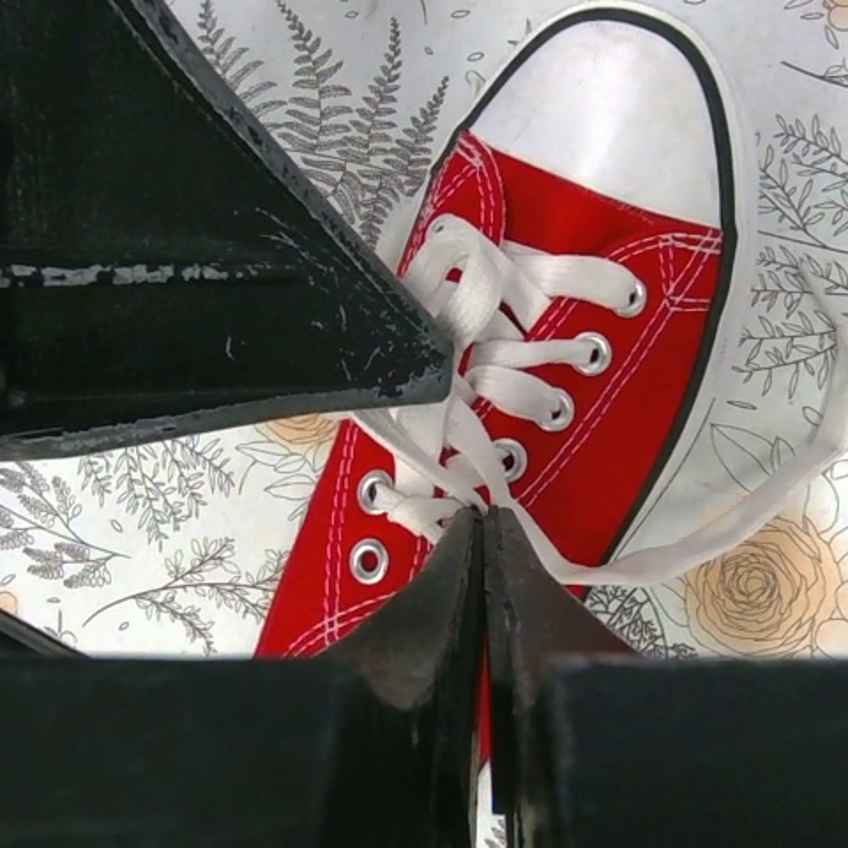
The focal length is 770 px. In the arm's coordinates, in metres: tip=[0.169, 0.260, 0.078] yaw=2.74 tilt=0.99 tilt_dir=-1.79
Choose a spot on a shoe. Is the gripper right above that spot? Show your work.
Shoe: pixel (567, 264)
Where the gripper would land: (557, 517)
Offset right in the image ≈ 0.012 m
Offset up in the image ≈ 0.058 m
Image right, in the arm's axes = (cos(yaw), sin(yaw)) = (cos(2.74), sin(2.74)) = (-0.920, 0.391)
Image up, in the arm's axes = (-sin(yaw), cos(yaw)) = (-0.391, -0.920)
Move = offset right × image right + offset up × image up = 0.012 × (-0.920, 0.391) + 0.058 × (-0.391, -0.920) = (-0.034, -0.049) m
New position = tip + move = (0.169, 0.260) + (-0.034, -0.049) = (0.135, 0.211) m
Length of the move = √((-0.034)² + (-0.049)²) = 0.060 m
Lined up (within 0.02 m)? 0.060 ≥ 0.02, so no
